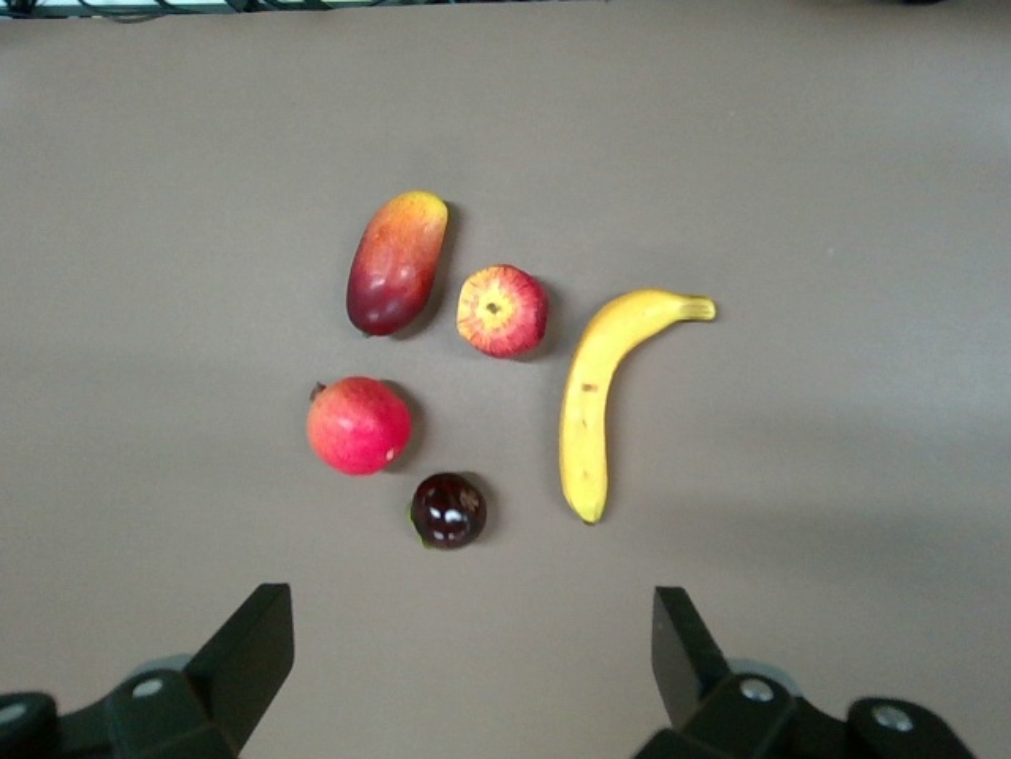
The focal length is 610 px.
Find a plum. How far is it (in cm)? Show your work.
Location: (451, 509)
Edge pixels: (409, 510), (485, 510)
Size in the image = 485 − 409 = 76 px
Real size ≈ 5.9 cm
Distance from the camera = focal length × real size ÷ size in the image = 610 × 5.9 ÷ 76 = 47.4 cm
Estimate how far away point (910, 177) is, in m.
0.440
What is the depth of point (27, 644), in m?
0.607
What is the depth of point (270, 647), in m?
0.138
